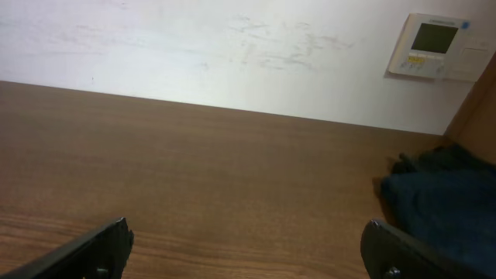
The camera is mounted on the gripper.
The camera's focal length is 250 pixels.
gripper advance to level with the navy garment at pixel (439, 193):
232 mm
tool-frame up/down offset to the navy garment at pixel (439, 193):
156 mm down
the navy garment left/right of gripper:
right
